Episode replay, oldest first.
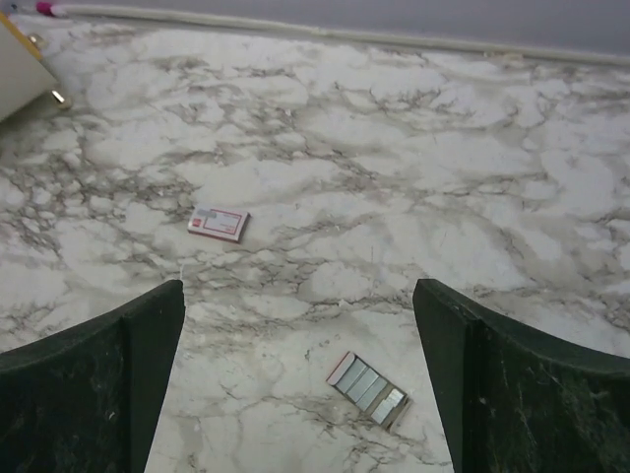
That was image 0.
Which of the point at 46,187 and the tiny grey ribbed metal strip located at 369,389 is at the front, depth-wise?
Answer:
The tiny grey ribbed metal strip located at 369,389 is closer to the camera.
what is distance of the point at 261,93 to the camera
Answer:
Looks like 22.2 in.
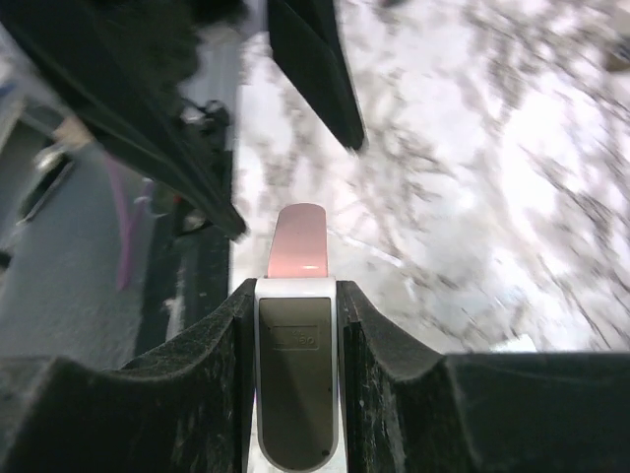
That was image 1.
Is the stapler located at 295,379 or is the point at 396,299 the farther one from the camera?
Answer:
The point at 396,299.
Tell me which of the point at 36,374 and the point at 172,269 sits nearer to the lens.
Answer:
The point at 36,374, by the look of it.
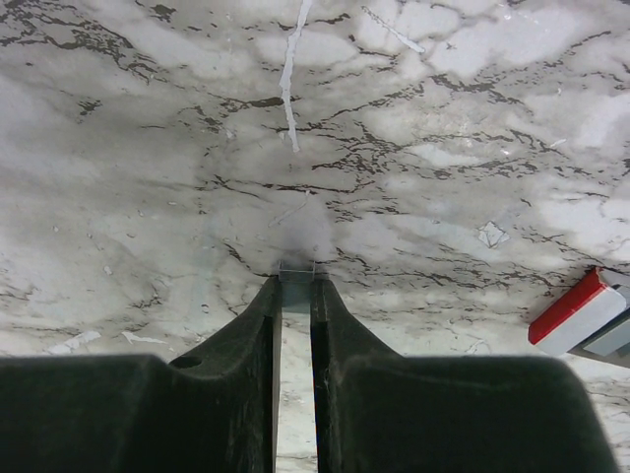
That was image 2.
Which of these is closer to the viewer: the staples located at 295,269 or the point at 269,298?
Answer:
The point at 269,298 sits closer.
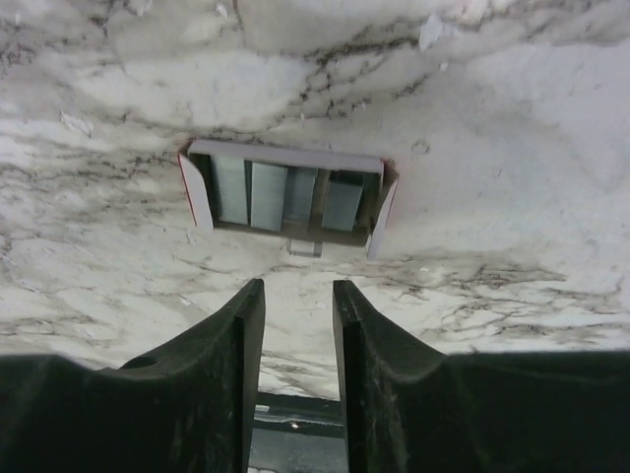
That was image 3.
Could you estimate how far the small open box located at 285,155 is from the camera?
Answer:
Roughly 5.2 in.
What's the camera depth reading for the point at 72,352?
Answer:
12.8 in, roughly.
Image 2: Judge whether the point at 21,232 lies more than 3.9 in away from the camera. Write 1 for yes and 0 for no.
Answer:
1
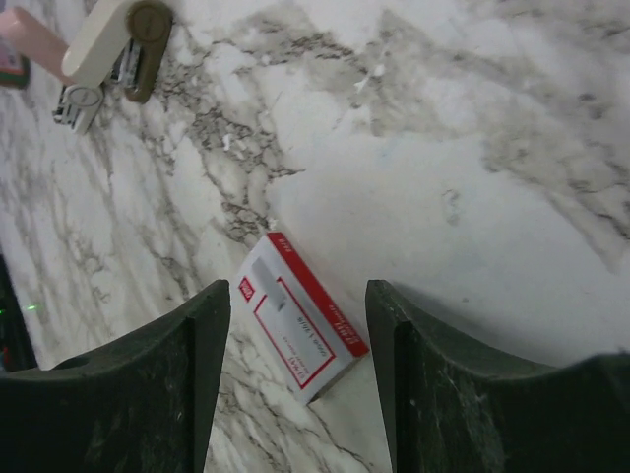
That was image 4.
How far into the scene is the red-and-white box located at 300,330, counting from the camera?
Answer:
Somewhere near 6.5 in.
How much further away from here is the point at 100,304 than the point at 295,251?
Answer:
Something like 5.7 in.
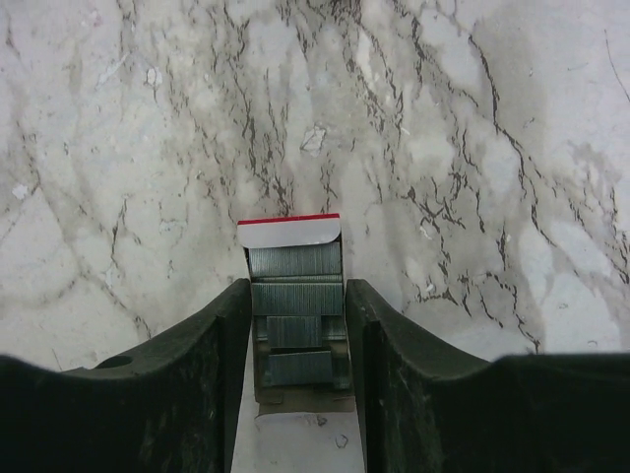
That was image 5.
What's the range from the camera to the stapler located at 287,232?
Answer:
5.4 in from the camera.
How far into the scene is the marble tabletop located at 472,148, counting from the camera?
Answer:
Its depth is about 5.8 in.
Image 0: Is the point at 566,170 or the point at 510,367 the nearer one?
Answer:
The nearer one is the point at 510,367.
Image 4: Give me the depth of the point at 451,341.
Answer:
I'd say 3.4 in.
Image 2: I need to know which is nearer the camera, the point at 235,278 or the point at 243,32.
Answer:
The point at 243,32 is nearer.
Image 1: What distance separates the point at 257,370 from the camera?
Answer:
5.0 in.
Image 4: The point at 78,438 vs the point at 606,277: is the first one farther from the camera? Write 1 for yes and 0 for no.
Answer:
0
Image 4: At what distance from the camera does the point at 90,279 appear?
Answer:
The point at 90,279 sits about 13.2 in away.
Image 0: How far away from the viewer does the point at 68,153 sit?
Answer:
The point at 68,153 sits about 21.8 in away.
